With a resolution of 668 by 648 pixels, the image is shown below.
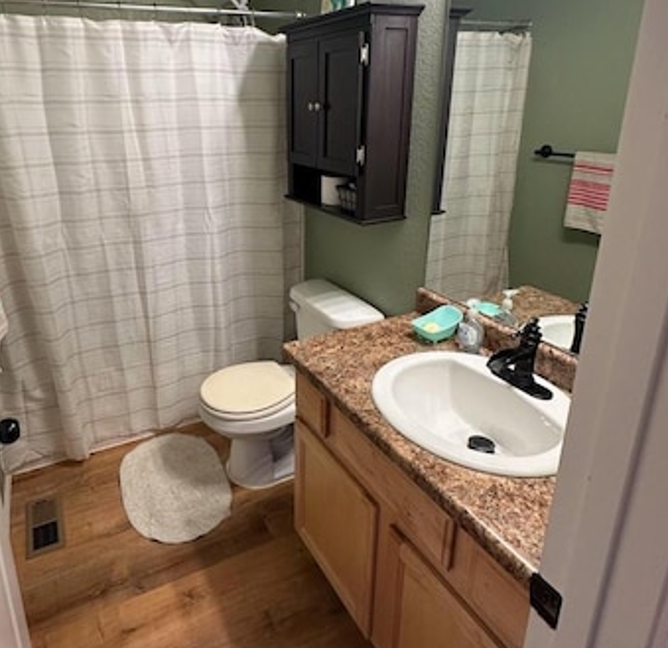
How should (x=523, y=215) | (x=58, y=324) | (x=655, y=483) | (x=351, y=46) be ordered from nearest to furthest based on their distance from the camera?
(x=655, y=483)
(x=523, y=215)
(x=351, y=46)
(x=58, y=324)

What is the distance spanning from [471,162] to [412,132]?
0.26m

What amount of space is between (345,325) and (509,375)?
784mm

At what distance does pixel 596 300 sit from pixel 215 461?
2.10 m

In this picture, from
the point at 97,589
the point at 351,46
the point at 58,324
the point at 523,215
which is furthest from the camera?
the point at 58,324

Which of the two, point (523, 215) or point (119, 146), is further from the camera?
point (119, 146)

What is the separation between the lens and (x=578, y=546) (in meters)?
0.56

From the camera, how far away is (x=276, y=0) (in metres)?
2.25

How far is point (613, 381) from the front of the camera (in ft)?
1.52

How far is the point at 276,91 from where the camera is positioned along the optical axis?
6.98 feet

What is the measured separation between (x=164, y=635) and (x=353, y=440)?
0.88 metres

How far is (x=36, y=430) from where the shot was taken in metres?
2.37

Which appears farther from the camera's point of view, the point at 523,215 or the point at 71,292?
the point at 71,292

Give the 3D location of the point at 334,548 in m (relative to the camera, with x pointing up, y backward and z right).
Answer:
(-0.61, -1.56, 0.03)

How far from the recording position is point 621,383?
0.45 metres

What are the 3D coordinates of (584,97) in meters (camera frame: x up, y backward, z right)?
(0.54, -1.01, 0.59)

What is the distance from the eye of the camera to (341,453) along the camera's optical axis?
1.39 metres

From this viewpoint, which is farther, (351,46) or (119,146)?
(119,146)

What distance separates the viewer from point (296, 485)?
1.71 meters

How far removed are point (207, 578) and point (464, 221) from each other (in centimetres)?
141

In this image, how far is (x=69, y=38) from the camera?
73.1 inches

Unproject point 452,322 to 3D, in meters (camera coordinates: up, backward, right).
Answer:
(0.02, -1.46, 0.37)

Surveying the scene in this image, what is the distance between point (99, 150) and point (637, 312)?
211 cm
